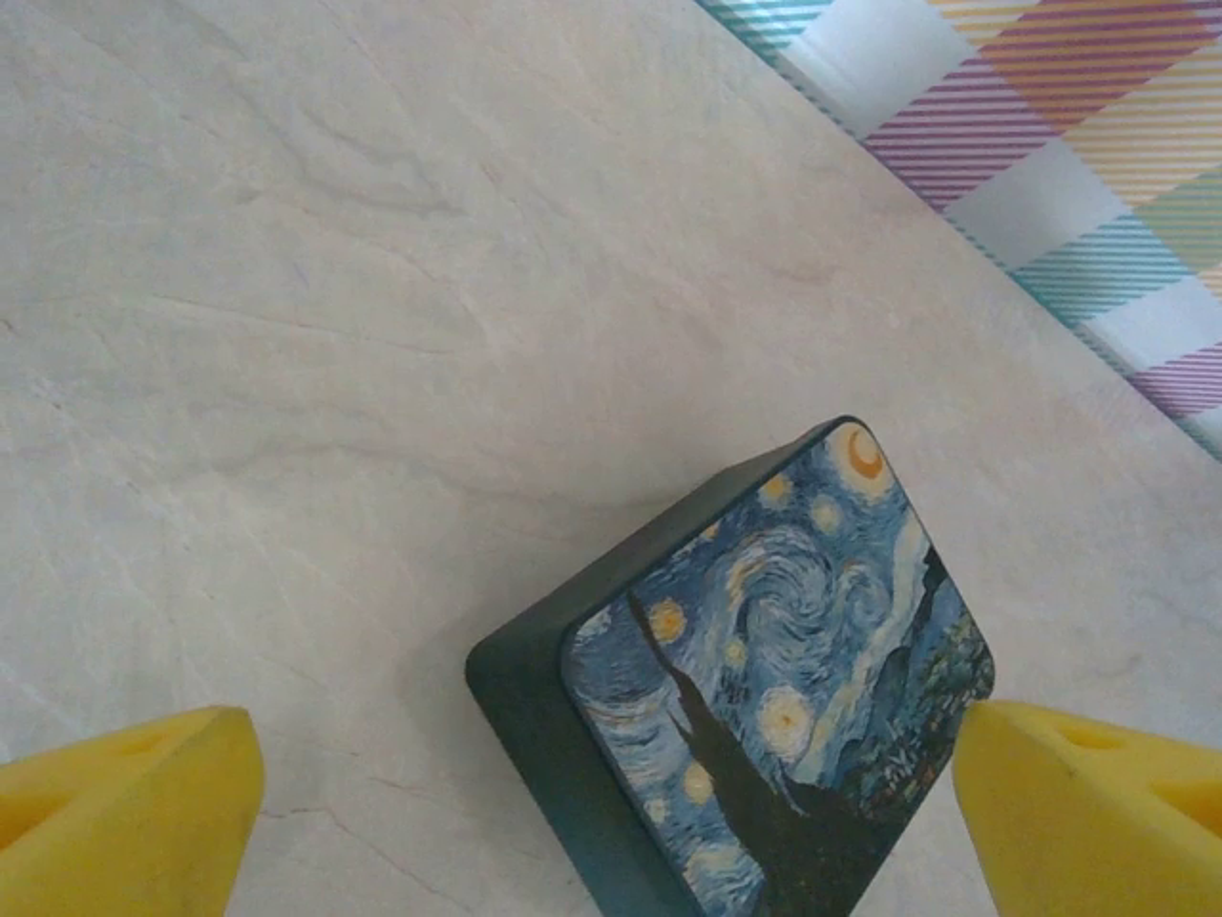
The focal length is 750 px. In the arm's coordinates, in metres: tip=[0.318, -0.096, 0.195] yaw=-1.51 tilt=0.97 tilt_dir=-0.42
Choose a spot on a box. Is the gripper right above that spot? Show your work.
Box: at (764, 688)
Spot straight below the gripper: (287, 747)
Gap right in the picture: about 0.126 m
Gap up in the picture: about 0.016 m
Picture right, in the arm's axes = (cos(yaw), sin(yaw)) = (cos(-1.51), sin(-1.51)) = (0.061, -0.998)
Picture up, in the arm's axes = (-sin(yaw), cos(yaw)) = (0.998, 0.061)
Move = gap right * picture right + gap up * picture up = 0.126 * (0.061, -0.998) + 0.016 * (0.998, 0.061) = (0.024, -0.125) m
New position = tip + move = (0.318, -0.096) + (0.024, -0.125) = (0.342, -0.221) m
Distance to move = sqrt(0.024^2 + (-0.125)^2) = 0.127 m
Lined up (within 0.02 m)? 0.127 >= 0.02, so no
